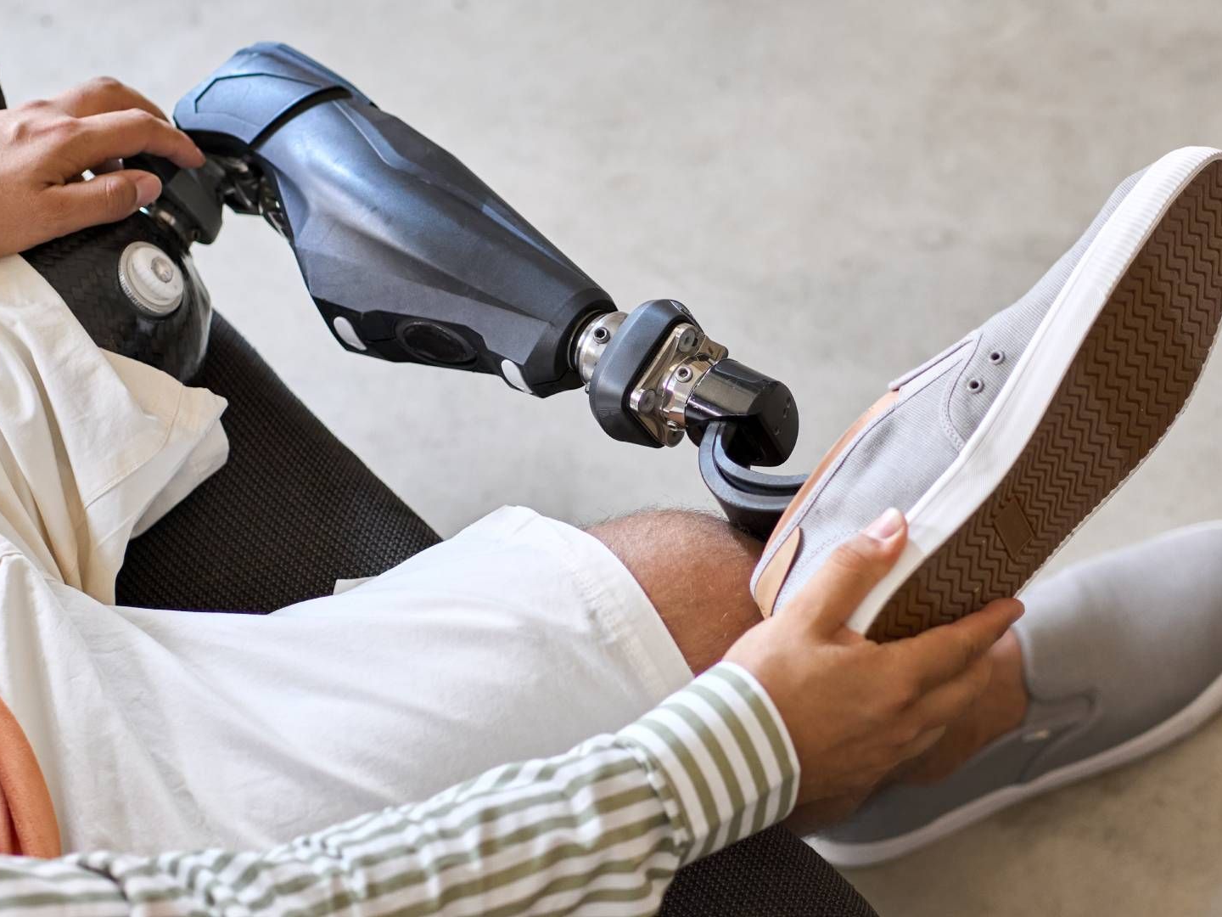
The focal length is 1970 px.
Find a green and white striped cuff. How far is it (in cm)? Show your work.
Location: (718, 759)
Edges: (703, 674), (731, 842)
Apparent size = √((731 - 703)² + (842 - 674)²) = 170 px
Real size ≈ 7.6 cm
Depth = focal length · real size / apparent size = 1970 · 7.6 / 170 = 88.1 cm
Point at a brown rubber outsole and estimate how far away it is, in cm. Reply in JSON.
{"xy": [1095, 412], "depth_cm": 98.1}
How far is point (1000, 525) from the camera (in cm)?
97.0
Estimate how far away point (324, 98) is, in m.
1.12
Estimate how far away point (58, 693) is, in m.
0.92
